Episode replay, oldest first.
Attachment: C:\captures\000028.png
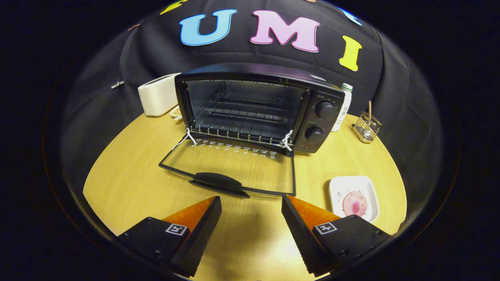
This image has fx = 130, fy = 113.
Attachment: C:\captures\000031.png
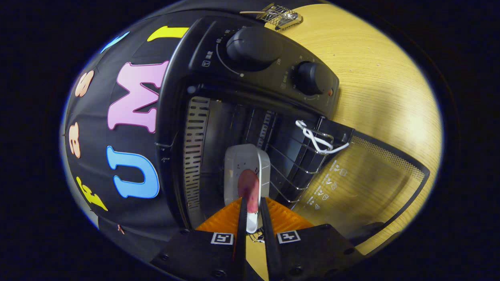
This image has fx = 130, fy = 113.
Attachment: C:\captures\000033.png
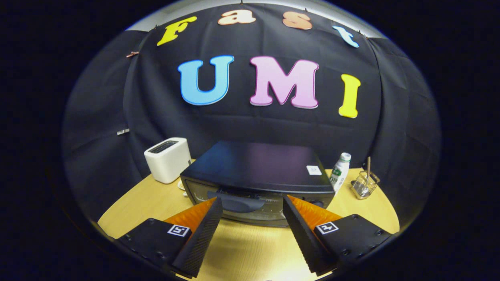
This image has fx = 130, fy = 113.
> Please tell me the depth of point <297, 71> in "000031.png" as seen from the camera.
Roughly 9.6 centimeters.
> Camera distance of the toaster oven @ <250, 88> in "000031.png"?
Roughly 8.9 centimeters.
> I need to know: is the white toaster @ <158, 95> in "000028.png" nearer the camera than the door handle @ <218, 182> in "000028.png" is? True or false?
False.
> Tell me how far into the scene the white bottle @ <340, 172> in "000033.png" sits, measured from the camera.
Roughly 35.7 centimeters.
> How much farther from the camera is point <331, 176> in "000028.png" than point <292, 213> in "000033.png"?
15.7 centimeters.
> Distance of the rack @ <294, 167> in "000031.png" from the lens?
Roughly 16.9 centimeters.
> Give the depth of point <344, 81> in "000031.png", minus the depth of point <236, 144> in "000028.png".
-19.9 centimeters.
